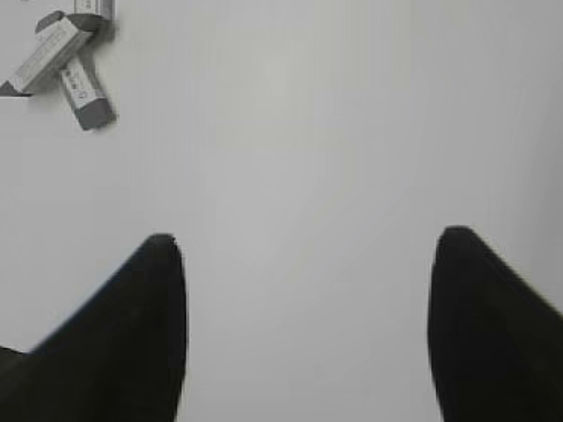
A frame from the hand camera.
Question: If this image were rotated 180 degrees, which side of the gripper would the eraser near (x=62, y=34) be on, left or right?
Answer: right

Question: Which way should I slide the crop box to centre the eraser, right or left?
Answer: left

